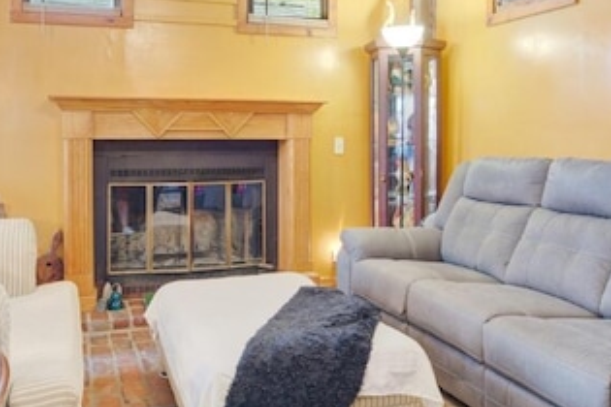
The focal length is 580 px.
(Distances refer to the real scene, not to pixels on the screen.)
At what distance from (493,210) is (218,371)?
213 centimetres

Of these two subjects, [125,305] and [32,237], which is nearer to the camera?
[32,237]

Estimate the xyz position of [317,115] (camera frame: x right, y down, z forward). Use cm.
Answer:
(7, -68, 444)

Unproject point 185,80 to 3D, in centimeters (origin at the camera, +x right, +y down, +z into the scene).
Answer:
(-87, -89, 404)

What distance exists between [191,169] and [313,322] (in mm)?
2283

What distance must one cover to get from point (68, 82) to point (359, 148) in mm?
2233

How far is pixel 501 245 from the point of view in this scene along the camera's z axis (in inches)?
128

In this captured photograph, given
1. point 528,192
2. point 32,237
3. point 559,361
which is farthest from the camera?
point 528,192

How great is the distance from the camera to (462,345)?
2587 millimetres

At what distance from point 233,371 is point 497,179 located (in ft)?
7.20

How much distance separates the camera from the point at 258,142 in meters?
4.37

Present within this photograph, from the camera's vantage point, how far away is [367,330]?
84.4 inches

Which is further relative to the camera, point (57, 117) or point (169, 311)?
point (57, 117)

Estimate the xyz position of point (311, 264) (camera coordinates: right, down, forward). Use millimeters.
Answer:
(19, 447, 4506)

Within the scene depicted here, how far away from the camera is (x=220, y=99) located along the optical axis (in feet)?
13.2

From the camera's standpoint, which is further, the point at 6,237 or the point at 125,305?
the point at 125,305

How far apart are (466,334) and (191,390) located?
46.9 inches

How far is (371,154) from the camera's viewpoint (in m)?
4.57

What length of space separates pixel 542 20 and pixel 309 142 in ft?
5.59

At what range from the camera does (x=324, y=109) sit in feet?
14.6

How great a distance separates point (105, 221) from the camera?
400 centimetres

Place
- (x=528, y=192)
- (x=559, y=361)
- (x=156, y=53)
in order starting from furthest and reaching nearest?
(x=156, y=53)
(x=528, y=192)
(x=559, y=361)

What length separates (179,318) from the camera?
235 centimetres
